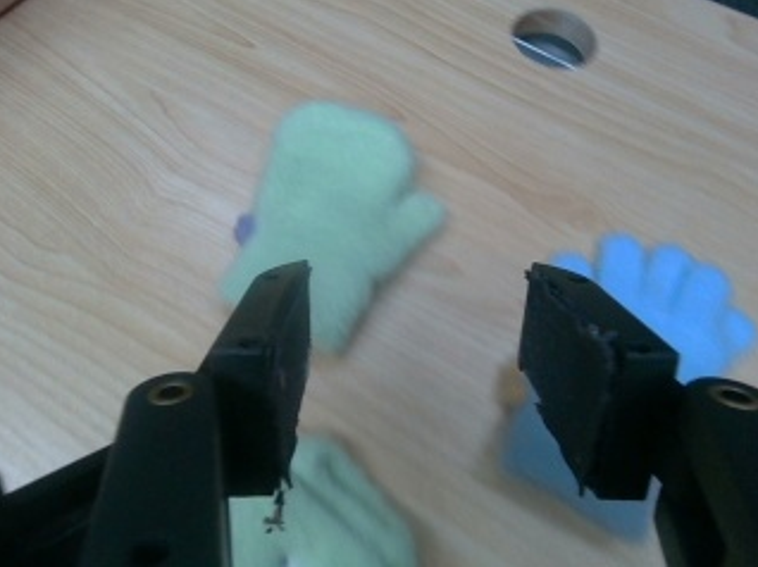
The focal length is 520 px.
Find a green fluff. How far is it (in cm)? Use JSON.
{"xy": [344, 213], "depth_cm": 22.5}
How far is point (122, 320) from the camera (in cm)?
22.4
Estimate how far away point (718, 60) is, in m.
0.30
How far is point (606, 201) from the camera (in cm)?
25.5
